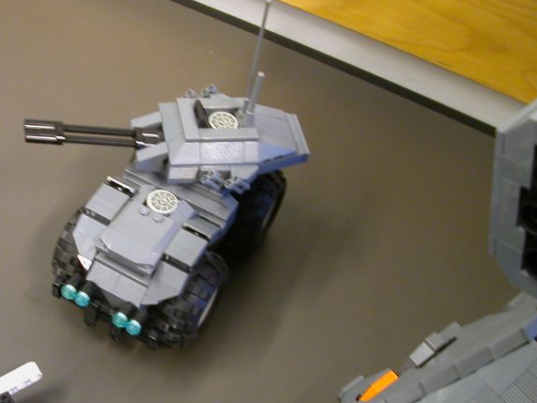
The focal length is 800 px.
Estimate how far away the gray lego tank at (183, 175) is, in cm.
41.6
